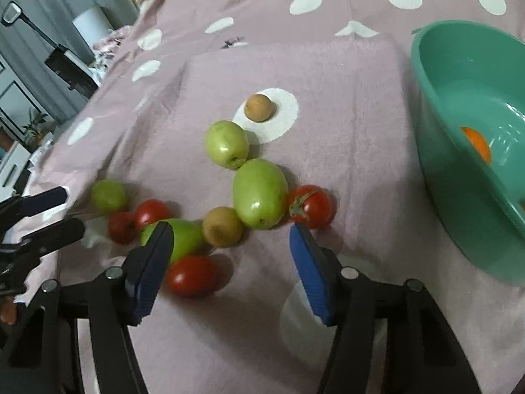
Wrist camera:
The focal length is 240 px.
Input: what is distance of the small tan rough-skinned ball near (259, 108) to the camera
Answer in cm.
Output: 21.0cm
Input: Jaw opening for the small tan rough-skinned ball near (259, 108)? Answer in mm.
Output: 26mm
